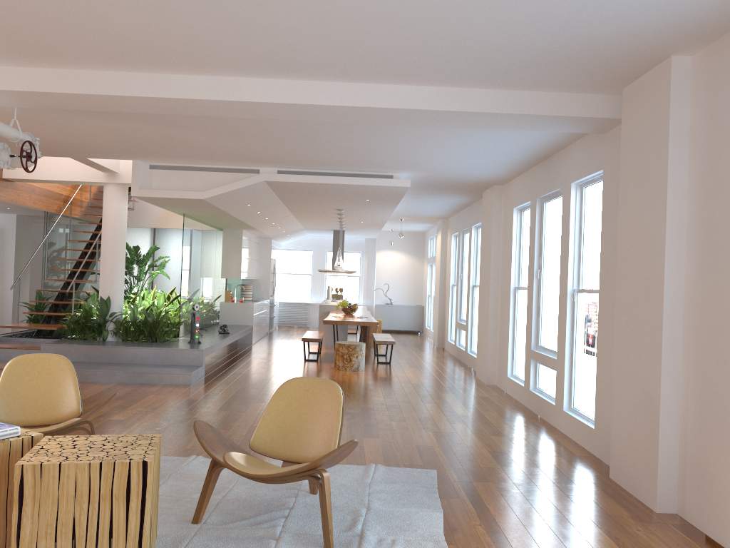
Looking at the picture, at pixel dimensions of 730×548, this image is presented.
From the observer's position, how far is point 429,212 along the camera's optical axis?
12.1 m

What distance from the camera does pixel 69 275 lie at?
10199 millimetres

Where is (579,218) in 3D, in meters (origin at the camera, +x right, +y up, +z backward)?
(2.01, 0.52, -5.92)

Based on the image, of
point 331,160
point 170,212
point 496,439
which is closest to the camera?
point 496,439

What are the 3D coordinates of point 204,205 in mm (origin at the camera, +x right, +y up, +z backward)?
(-2128, 915, -8406)

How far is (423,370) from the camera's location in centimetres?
971

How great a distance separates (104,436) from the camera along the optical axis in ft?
10.4

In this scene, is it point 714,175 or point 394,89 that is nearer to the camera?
point 714,175

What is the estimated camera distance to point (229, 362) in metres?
9.76

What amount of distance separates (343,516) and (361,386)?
4471mm

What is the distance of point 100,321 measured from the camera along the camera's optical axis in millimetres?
8688

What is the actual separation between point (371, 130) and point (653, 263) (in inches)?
109

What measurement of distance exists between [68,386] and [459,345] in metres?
8.22

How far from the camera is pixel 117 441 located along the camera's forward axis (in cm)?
307

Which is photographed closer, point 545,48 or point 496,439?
point 545,48

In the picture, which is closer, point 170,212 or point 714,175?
point 714,175

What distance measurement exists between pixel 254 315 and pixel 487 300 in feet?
18.5

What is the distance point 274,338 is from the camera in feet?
45.6

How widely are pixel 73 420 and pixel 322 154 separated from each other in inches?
155

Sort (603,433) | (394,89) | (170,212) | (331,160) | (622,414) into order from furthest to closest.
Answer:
(170,212), (331,160), (603,433), (394,89), (622,414)

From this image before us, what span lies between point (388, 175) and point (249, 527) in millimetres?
5387

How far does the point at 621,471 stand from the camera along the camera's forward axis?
4.35 metres

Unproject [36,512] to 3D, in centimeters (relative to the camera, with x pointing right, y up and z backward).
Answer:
(-138, -101, -267)
